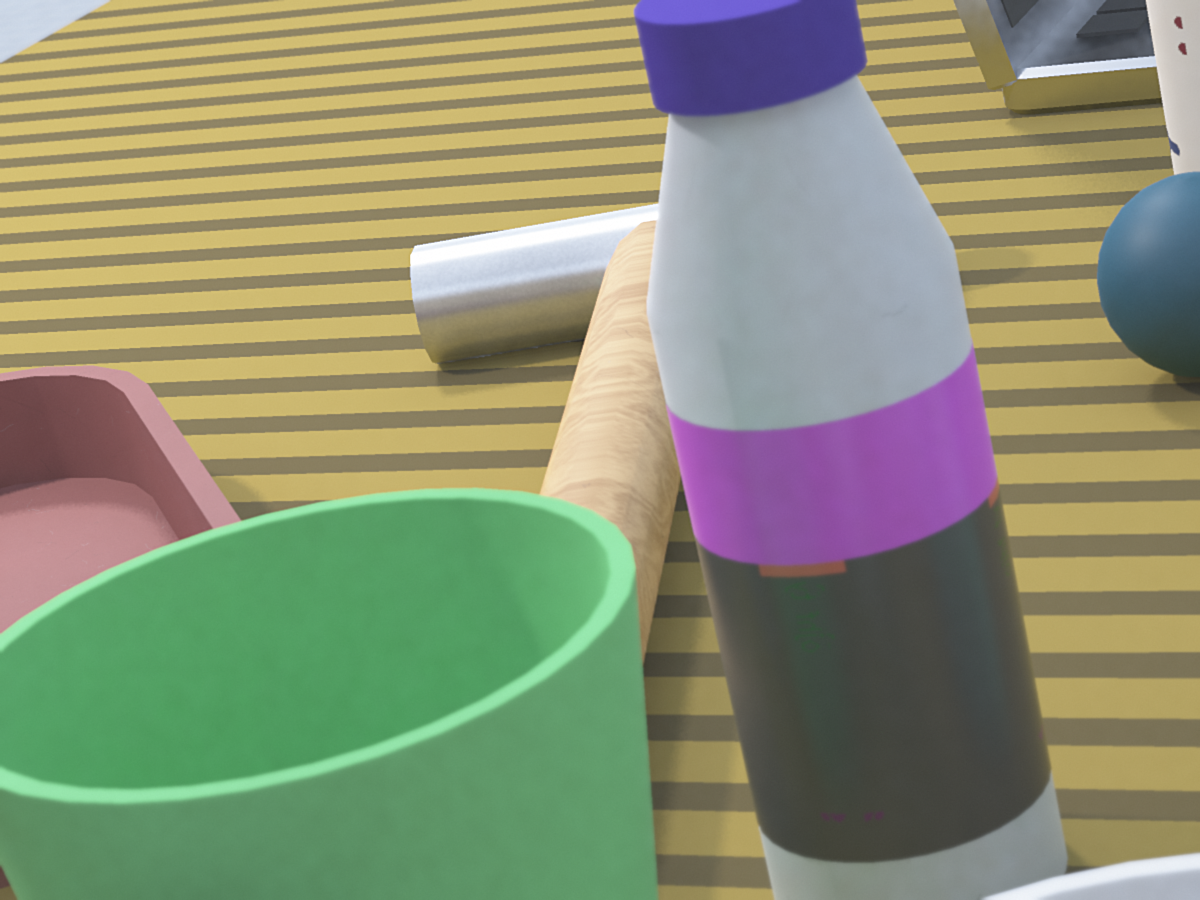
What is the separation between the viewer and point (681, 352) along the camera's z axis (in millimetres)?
500

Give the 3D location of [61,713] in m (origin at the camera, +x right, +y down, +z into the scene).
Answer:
(-0.069, 0.034, 0.464)

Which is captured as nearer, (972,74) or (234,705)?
(234,705)

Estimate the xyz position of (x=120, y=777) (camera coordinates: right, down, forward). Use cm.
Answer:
(-6.2, 4.2, 47.1)

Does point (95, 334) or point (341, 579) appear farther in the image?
point (95, 334)

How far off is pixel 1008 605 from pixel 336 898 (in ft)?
0.467

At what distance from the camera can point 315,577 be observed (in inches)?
18.91

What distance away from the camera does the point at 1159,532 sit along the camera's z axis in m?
0.644

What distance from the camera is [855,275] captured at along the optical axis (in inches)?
19.29

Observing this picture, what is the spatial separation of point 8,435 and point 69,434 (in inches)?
0.57

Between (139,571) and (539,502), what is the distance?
2.12 inches

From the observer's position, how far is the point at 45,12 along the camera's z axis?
5414mm

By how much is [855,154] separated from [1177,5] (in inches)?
10.15

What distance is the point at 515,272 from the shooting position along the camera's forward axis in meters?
0.798

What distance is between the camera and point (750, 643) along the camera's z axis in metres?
0.514

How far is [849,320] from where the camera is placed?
0.490 metres

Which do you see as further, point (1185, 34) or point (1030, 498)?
point (1185, 34)
